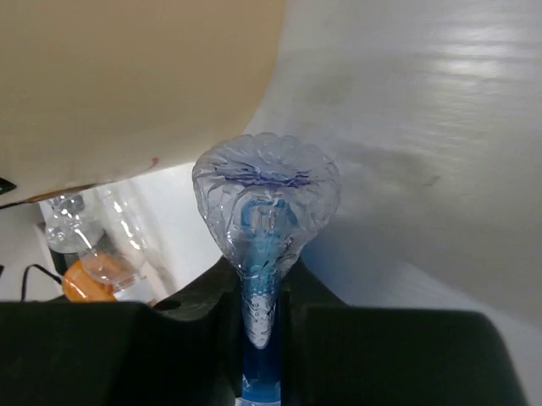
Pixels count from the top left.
For the point at (139, 158) versus the point at (414, 70), closer to the camera is the point at (414, 70).
The range from the camera to the point at (451, 204) is 116 mm.
From the lens, the point at (167, 260) is about 306 mm away.
The point at (124, 97) sits 109 mm from the camera.
